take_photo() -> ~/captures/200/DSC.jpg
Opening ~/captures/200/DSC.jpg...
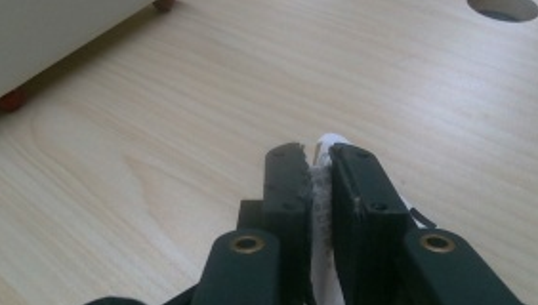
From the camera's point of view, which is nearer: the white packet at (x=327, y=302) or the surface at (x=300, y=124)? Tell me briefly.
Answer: the white packet at (x=327, y=302)
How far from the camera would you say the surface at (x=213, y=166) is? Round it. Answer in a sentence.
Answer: That's 0.20 m.
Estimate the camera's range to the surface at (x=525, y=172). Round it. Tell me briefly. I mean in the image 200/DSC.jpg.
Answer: About 0.19 m.
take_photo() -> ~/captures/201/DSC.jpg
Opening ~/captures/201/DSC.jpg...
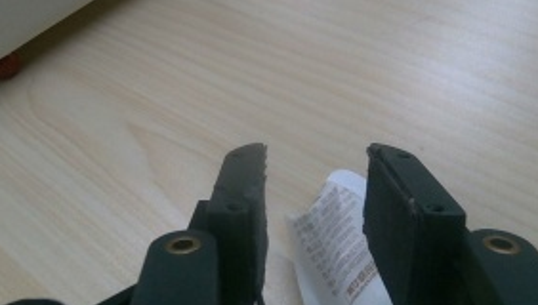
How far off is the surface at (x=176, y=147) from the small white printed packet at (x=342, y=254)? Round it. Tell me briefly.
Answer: approx 0.10 m
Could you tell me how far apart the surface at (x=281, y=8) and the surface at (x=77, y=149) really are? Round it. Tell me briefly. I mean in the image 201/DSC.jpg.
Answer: Approximately 0.14 m.
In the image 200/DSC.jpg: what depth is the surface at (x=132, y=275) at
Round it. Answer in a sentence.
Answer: It's about 0.16 m away.
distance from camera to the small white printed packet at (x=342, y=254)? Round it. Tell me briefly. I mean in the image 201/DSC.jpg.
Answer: Looks like 0.11 m.
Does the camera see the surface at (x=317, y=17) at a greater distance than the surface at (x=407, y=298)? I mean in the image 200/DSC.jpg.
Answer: Yes
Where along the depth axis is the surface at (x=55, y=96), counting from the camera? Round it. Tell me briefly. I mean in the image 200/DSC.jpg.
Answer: Somewhere near 0.23 m.
